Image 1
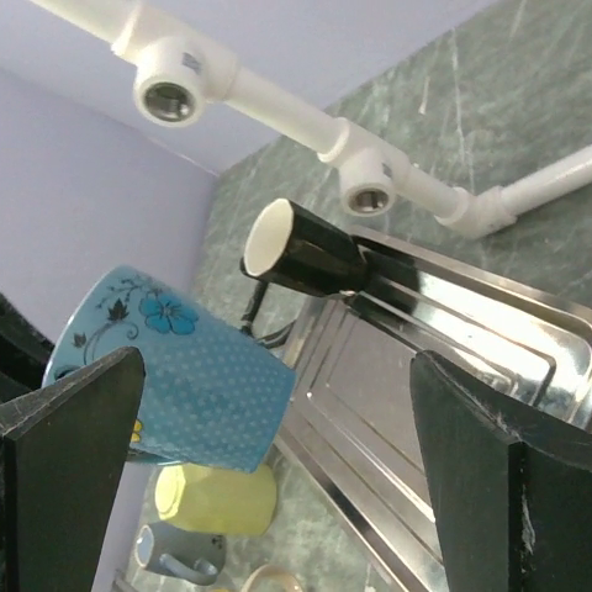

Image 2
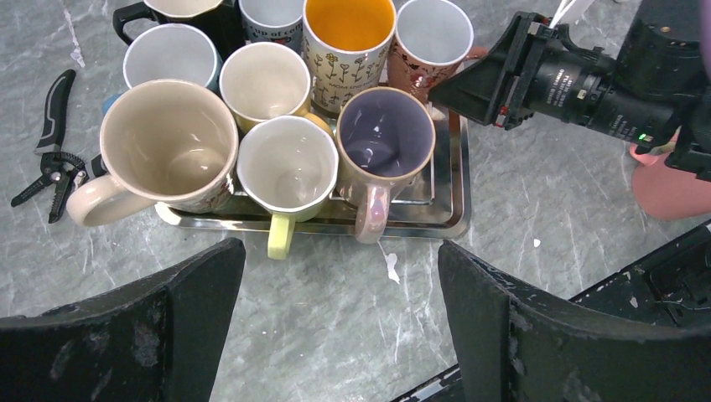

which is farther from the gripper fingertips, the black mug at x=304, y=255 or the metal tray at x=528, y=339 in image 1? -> the black mug
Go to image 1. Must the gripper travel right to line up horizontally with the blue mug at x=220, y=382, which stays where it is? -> no
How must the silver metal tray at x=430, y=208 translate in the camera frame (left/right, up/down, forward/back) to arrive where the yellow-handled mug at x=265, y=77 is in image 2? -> 0.176 m left, 0.130 m up, 0.065 m back
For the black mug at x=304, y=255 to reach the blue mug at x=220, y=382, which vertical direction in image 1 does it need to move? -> down
